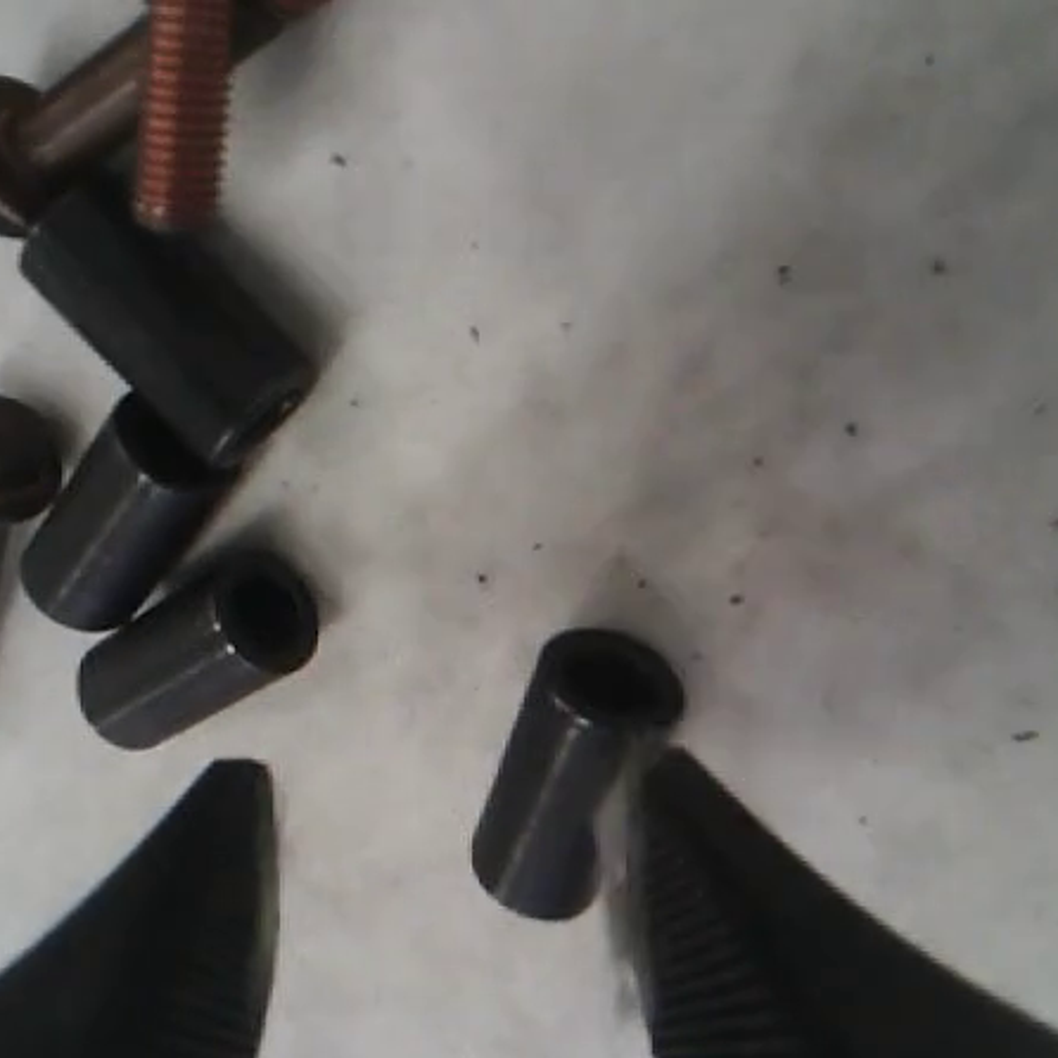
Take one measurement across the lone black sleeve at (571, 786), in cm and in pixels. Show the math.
True span ≈ 3.8 cm
Endpoints: (524, 916), (629, 633)
Span in pixels = √((629 − 524)² + (916 − 633)²) = 302 px
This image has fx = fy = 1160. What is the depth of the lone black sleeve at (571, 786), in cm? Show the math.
Distance from the camera = focal length × true span ÷ span in pixels = 1160 × 3.8 ÷ 302 = 14.6 cm
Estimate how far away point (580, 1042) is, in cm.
17.5
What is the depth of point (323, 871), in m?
0.185
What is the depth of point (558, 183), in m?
0.124
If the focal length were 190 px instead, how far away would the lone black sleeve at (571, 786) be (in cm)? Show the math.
Distance from the camera = focal length × true span ÷ span in pixels = 190 × 3.8 ÷ 302 = 2.4 cm
